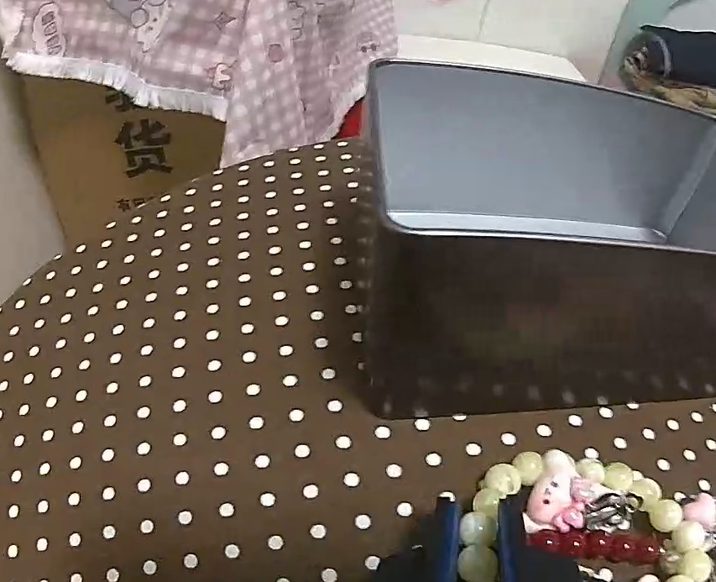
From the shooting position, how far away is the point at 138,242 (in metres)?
0.200

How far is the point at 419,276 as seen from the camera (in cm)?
10.6

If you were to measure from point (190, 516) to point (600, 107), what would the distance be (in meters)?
0.192

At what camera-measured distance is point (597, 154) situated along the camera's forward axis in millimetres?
187

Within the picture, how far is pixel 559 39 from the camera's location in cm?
129.3

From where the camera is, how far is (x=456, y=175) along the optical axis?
0.646 ft

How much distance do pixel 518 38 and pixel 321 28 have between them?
775 mm

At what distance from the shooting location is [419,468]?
136 mm

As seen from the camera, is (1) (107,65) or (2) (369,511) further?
(1) (107,65)

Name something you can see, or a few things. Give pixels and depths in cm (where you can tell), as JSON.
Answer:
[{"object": "dark red bead bracelet", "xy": [598, 542]}, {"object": "pale green bead bracelet", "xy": [673, 521]}, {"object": "open grey box", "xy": [564, 291], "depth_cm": 11.0}, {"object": "brown polka-dot desk", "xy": [144, 475], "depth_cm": 13.3}]

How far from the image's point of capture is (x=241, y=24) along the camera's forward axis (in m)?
0.577

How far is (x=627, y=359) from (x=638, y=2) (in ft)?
4.836

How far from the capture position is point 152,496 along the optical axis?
129mm

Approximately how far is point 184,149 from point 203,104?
6.67 inches

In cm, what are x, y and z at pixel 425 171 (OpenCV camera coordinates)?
(2.4, -4.6, 19.6)

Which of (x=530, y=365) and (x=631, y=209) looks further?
(x=631, y=209)

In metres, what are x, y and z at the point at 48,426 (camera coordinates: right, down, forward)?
(-0.103, 0.037, 0.143)

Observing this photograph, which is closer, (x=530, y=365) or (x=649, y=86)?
(x=530, y=365)
